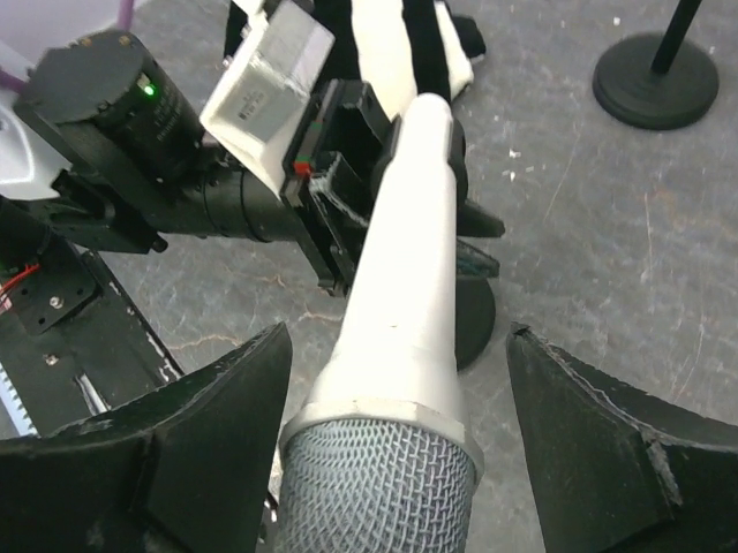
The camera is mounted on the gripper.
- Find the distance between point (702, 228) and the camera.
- 39.8 cm
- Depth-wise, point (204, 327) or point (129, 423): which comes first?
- point (129, 423)
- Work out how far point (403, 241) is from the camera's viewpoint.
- 16.2 cm
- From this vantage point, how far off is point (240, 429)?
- 10.3 cm
